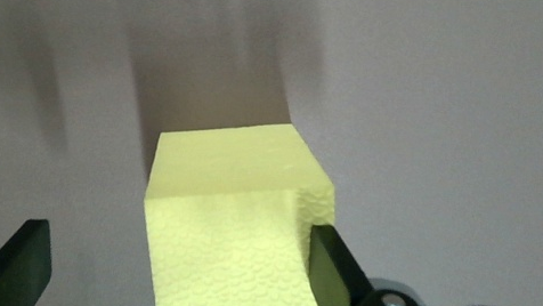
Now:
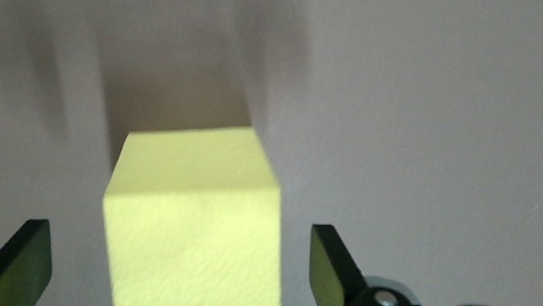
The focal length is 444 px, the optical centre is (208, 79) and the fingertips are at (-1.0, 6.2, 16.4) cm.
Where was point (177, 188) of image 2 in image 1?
[222, 188]
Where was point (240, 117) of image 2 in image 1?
[276, 114]
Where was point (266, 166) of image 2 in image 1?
[315, 163]
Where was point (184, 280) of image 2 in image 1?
[232, 285]
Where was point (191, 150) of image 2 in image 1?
[229, 148]
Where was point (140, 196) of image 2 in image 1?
[183, 198]
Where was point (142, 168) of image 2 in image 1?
[181, 168]
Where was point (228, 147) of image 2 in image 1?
[271, 145]
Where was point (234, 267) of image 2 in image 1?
[285, 271]
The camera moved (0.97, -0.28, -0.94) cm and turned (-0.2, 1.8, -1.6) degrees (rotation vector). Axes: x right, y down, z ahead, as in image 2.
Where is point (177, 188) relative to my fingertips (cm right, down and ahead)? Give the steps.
In image 1: (222, 188)
Lens distortion: small
Corrected for the turn = (222, 188) rotated by (0.2, -1.8, 1.6) degrees = (205, 186)
Shift in x = 205 − 177 = 28 px
Pixels from centre = 205 − 208 = -3 px
Depth = (focal length × move right − pixels from centre × move ahead) / shift = (444 × 0.97 − (-3) × (-0.94)) / 28 = (430.68 − 2.82) / 28 = 427.86 / 28 = 15.3 cm
Right of the camera = (x − centre x) × depth / focal length = (177 − 208) × 15.3 / 444 = -1.1 cm
Down from the camera = (y − centre y) × depth / focal length = (188 − 79) × 15.3 / 444 = 3.8 cm
From the fingertips = (right, down, depth) − fingertips = (-1.1, 3.8, 15.3) − (-1.0, 6.2, 16.4) = (-0.1, -2.4, -1.1) cm
Between the fingers? no
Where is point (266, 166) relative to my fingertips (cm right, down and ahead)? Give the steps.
In image 1: (315, 163)
Lens distortion: small
Corrected for the turn = (315, 163) rotated by (0.2, -1.8, 1.6) degrees = (298, 164)
Shift in x = 298 − 266 = 32 px
Pixels from centre = 298 − 208 = 90 px
Depth = (focal length × move right − pixels from centre × move ahead) / shift = (444 × 0.97 − 90 × (-0.94)) / 32 = (430.68 − (-84.6)) / 32 = 515.28 / 32 = 16.1 cm
Right of the camera = (x − centre x) × depth / focal length = (266 − 208) × 16.1 / 444 = 2.1 cm
Down from the camera = (y − centre y) × depth / focal length = (166 − 79) × 16.1 / 444 = 3.2 cm
From the fingertips = (right, down, depth) − fingertips = (2.1, 3.2, 16.1) − (-1.0, 6.2, 16.4) = (3.1, -3.0, -0.3) cm
Between the fingers? no
